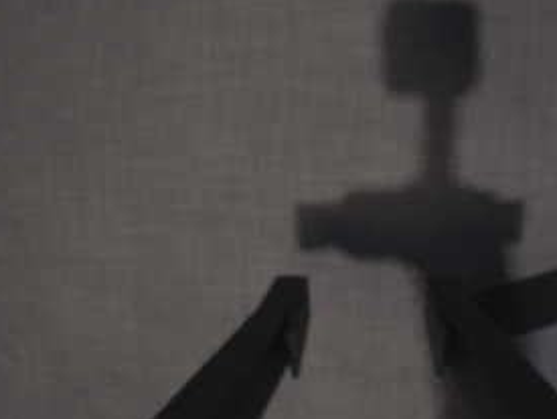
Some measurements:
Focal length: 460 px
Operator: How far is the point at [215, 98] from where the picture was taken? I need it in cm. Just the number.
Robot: 18.9
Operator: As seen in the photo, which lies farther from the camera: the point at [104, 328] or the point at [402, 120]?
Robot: point at [104, 328]
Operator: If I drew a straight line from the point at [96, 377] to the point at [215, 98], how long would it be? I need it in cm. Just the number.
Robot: 17.0
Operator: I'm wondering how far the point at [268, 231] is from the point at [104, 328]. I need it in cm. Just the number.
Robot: 10.8
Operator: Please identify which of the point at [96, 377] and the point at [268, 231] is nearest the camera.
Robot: point at [268, 231]
